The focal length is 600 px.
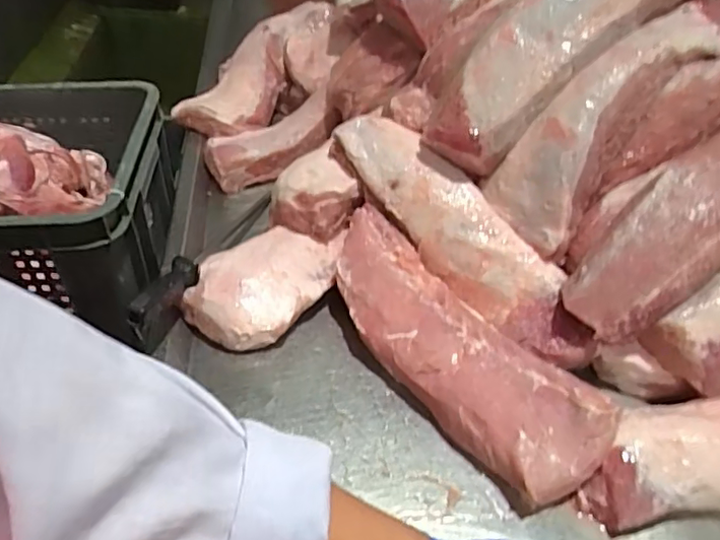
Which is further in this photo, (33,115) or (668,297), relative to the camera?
(33,115)

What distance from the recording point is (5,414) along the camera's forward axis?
0.796 feet

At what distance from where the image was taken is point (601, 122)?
0.726 metres

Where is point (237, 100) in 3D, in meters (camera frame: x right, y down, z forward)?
(-0.230, -0.316, 1.115)

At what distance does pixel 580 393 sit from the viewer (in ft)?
2.036

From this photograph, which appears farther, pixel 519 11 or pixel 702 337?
pixel 519 11

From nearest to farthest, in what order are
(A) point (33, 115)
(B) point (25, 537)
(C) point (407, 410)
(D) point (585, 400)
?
(B) point (25, 537)
(D) point (585, 400)
(C) point (407, 410)
(A) point (33, 115)

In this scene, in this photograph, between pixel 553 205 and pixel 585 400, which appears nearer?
pixel 585 400

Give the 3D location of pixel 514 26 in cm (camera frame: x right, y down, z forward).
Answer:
(19.6, -30.9, 75.6)

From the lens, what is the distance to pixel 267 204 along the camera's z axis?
0.953m

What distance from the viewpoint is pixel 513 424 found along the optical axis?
2.000 feet

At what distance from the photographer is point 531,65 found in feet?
2.436

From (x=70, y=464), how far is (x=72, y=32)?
2403 mm

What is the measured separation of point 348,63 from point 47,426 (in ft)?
2.923

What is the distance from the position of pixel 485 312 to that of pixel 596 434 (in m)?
0.204

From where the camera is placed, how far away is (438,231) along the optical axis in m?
0.773

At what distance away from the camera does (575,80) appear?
2.474 ft

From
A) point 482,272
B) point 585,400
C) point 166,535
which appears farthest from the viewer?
point 482,272

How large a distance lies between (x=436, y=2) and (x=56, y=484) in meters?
0.883

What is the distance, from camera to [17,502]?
24.9 centimetres

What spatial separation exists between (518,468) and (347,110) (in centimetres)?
64.8

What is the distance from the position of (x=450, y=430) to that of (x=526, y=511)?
0.107 metres

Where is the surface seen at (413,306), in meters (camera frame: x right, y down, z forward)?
(0.065, 0.043, 0.718)
